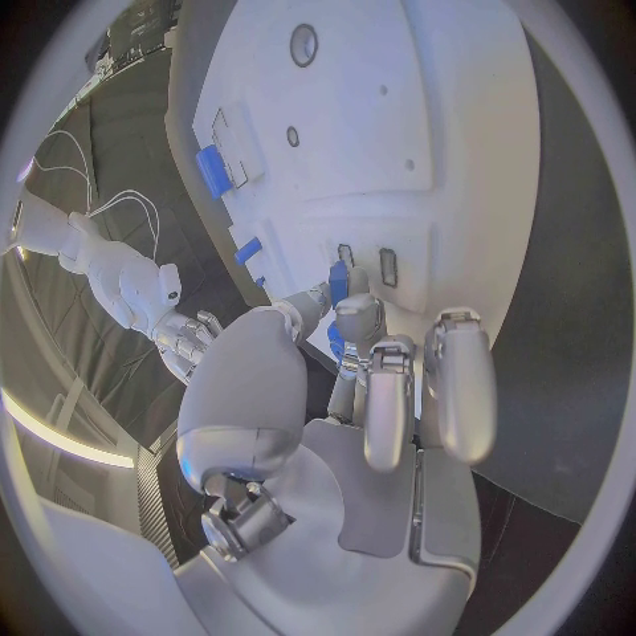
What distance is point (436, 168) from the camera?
64 mm

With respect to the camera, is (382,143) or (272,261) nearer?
(382,143)

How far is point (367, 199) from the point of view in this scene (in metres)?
0.102

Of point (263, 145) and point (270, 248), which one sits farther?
point (270, 248)

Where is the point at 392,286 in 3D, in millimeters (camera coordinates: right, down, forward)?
(50, -19, 120)

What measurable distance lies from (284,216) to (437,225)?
0.148 m

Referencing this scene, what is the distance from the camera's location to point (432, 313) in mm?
114

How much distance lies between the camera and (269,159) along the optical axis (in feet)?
0.451

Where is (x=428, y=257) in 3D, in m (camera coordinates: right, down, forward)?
(0.062, -0.029, 0.091)

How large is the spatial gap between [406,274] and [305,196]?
9.0cm

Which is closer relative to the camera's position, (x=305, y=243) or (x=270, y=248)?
(x=305, y=243)

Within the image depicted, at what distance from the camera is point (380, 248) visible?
111 mm

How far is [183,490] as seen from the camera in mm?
674

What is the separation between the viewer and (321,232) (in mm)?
147

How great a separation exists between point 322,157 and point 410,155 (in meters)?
0.057

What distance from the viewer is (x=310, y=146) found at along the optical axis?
3.88 inches

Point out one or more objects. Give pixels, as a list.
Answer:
- small blue peg (338,282)

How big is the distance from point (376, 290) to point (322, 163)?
8.4cm
